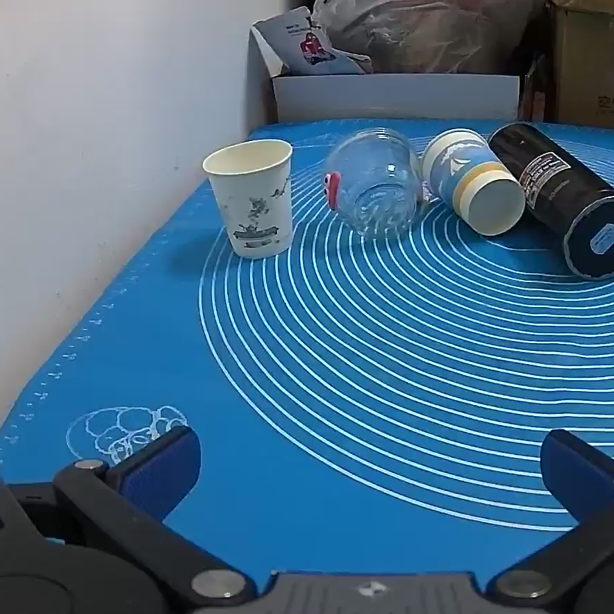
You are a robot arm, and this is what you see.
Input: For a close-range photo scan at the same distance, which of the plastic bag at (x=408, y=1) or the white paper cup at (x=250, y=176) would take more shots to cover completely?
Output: the plastic bag
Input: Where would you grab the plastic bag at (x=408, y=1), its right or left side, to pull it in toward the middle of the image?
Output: left
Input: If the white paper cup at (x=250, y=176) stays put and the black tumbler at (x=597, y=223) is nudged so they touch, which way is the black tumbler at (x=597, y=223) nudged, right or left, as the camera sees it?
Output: left
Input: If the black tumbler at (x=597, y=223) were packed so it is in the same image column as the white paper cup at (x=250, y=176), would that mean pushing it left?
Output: yes
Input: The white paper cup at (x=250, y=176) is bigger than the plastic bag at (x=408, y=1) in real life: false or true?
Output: false
